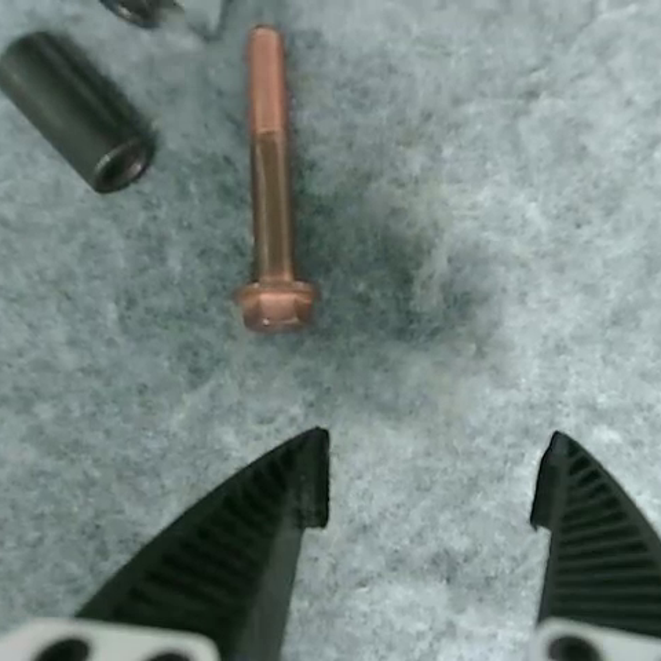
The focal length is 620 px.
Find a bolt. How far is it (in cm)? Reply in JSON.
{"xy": [267, 181], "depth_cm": 14.7}
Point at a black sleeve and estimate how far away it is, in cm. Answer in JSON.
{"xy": [73, 90], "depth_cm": 14.2}
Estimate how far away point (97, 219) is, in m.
0.150
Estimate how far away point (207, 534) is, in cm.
9.7
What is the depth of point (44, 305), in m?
0.148
